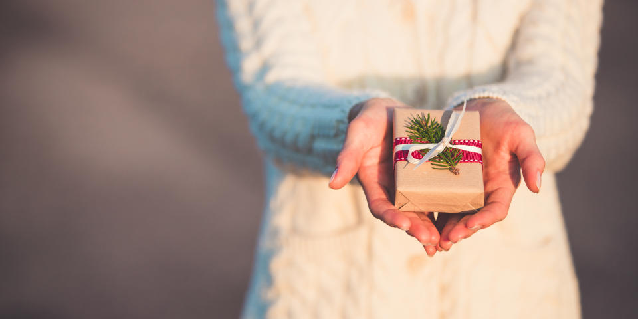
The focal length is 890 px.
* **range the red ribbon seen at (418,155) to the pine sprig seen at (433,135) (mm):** 26
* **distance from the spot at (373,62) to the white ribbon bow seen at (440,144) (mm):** 207
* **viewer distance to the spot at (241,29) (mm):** 941
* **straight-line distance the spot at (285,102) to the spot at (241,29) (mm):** 115
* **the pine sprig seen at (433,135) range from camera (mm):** 778
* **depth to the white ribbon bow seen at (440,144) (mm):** 765
